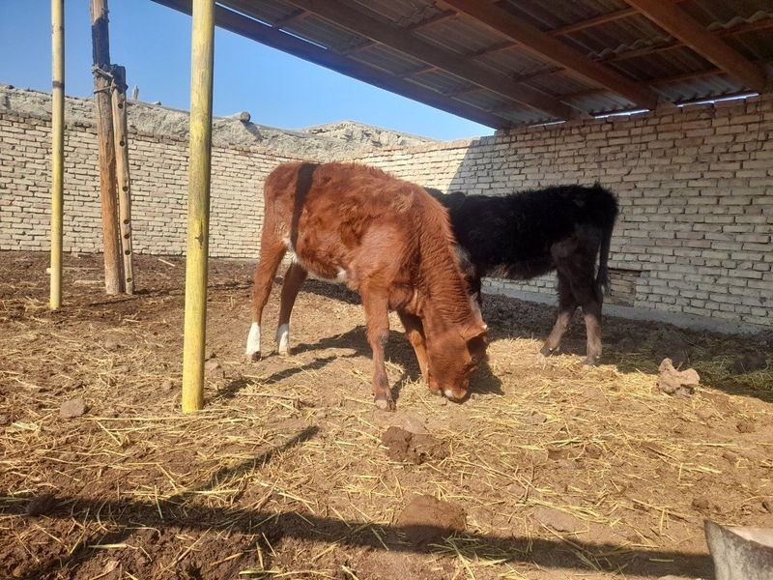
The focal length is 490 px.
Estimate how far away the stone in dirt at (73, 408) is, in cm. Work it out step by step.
Opposite edges: (59, 412), (86, 405)
True size ≈ 20.4 cm
Size in the image = sqrt((86 - 59)^2 + (412 - 405)^2) = 28 px
Distance = focal length * true size / size in the image = 490 * 20.4 / 28 = 357.0 cm
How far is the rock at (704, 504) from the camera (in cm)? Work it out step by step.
Opposite edges: (691, 502), (718, 510)
True size ≈ 17.3 cm
Size in the image = sqrt((718 - 691)^2 + (510 - 502)^2) = 28 px
Distance = focal length * true size / size in the image = 490 * 17.3 / 28 = 302.8 cm
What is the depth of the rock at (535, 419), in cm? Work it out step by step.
Opposite edges: (527, 417), (547, 420)
True size ≈ 17.0 cm
Size in the image = sqrt((547 - 527)^2 + (420 - 417)^2) = 20 px
Distance = focal length * true size / size in the image = 490 * 17.0 / 20 = 416.5 cm
